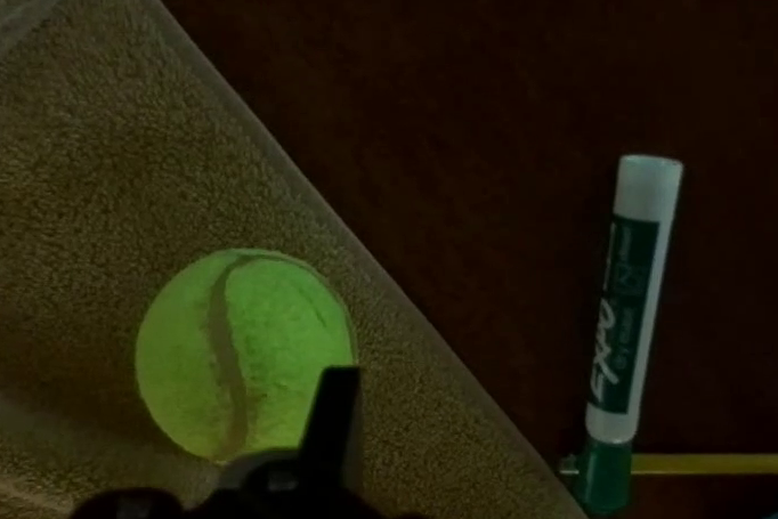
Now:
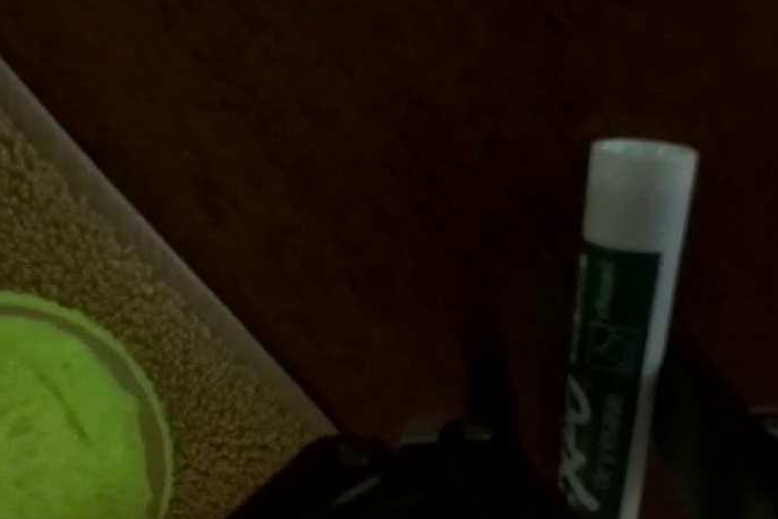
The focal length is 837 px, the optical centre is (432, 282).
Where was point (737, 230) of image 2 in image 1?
[694, 209]
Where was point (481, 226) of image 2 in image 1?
[536, 209]
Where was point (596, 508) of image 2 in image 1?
[616, 381]
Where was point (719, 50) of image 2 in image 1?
[677, 100]
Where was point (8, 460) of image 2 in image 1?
[291, 332]
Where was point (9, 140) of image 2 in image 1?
[258, 163]
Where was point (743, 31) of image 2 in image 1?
[690, 89]
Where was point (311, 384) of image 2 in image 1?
[430, 311]
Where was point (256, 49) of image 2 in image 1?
[403, 106]
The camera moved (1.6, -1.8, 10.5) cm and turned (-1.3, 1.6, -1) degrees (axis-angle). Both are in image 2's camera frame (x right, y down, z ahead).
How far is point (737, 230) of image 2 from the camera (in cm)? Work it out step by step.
Match in image 1: (694, 209)
Lens distortion: small
Without the rotation = (694, 209) rotated by (1.3, -1.6, 1) degrees = (670, 195)
Parallax in x = 670 - 737 = -67 px
Pixels from centre = 670 - 432 = 238 px
Depth = (focal length · move right - pixels from centre · move ahead) / parallax = (837 · 1.6 - 238 · 10.5) / (-67) = (1339.2 - 2499) / (-67) = -1159.8 / (-67) = 17.3 cm
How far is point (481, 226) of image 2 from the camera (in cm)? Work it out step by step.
Match in image 1: (536, 209)
Lens distortion: small
Without the rotation = (536, 209) rotated by (1.3, -1.6, 1) degrees = (514, 192)
Parallax in y = 192 - 226 = -34 px
Pixels from centre = 192 - 282 = -90 px
Depth = (focal length · move down - pixels from centre · move ahead) / parallax = (837 · (-1.8) - (-90) · 10.5) / (-34) = (-1506.6 - (-945)) / (-34) = -561.6 / (-34) = 16.5 cm
